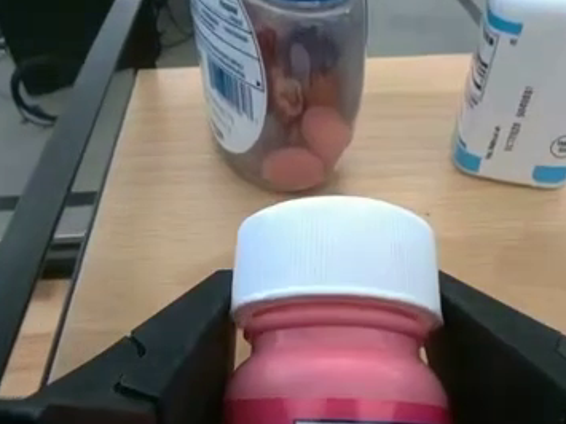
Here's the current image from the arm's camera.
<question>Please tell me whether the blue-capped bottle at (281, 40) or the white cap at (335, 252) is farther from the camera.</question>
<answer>The blue-capped bottle.</answer>
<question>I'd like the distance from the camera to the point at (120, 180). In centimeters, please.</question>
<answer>17.7 cm.</answer>
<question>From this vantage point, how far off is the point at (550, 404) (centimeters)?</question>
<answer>6.4 cm.</answer>
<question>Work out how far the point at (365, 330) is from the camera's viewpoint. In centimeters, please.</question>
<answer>8.0 cm.</answer>
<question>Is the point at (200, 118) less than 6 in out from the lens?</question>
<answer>No.</answer>
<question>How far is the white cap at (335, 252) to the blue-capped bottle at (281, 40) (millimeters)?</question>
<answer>69 mm.</answer>
